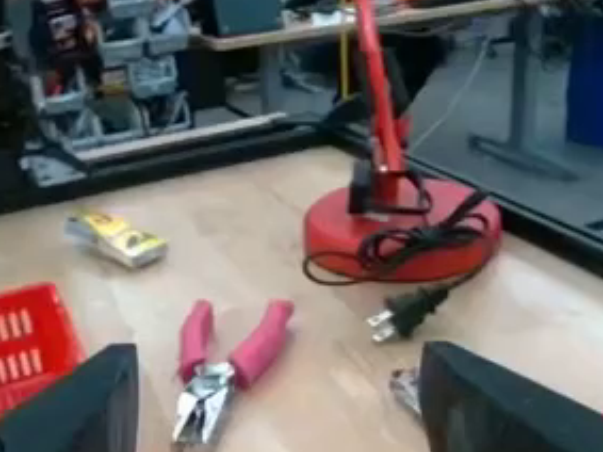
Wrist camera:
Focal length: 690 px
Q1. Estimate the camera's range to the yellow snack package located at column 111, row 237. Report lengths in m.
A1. About 0.553 metres.

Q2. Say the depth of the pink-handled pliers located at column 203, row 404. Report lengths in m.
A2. About 0.354 metres from the camera.

